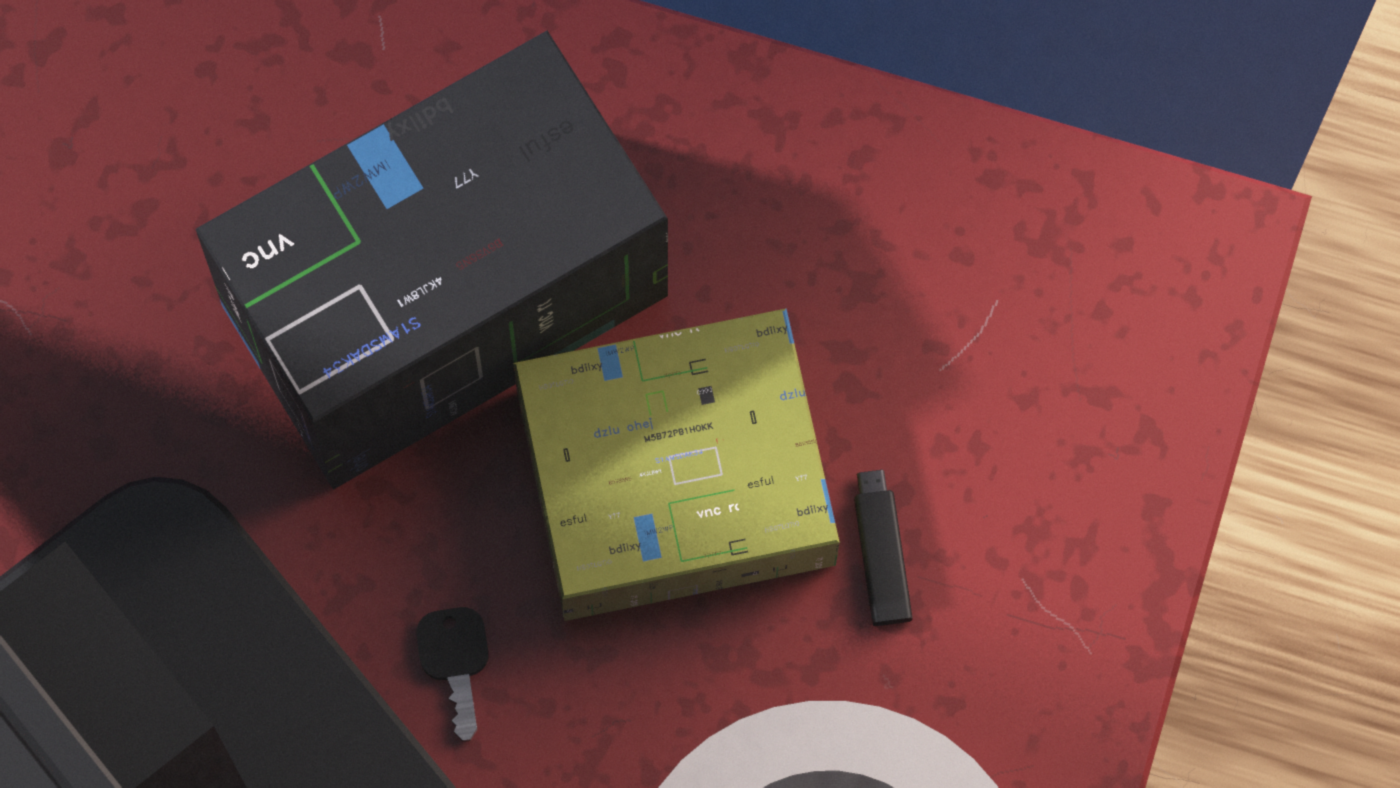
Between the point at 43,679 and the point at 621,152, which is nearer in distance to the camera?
the point at 43,679

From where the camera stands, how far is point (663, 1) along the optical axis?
1.609 meters

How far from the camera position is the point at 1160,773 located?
1.874 meters

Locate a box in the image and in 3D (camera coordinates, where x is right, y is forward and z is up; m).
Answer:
(439, 258), at (-0.074, 1.163, 0.038)

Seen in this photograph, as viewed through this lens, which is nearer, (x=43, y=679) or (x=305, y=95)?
(x=43, y=679)

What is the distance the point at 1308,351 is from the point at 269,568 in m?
0.837

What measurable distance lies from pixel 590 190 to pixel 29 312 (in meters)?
0.187

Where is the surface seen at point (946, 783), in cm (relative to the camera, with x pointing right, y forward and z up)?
(6.9, 115.0, -10.9)

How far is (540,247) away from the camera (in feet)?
3.821

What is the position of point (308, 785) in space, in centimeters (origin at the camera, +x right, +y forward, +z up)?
(-11.3, 118.7, -11.3)

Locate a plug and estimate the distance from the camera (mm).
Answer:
[882,550], 1212 mm

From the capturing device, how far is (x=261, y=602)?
1202 mm

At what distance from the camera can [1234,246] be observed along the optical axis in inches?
49.04

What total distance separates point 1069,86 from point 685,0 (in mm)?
155

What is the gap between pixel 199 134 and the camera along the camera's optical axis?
1.253m

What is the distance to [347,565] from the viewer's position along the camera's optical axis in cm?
121.6

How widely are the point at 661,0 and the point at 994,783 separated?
53.7 centimetres

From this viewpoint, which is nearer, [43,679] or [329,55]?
[43,679]

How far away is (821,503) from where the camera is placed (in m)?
1.192
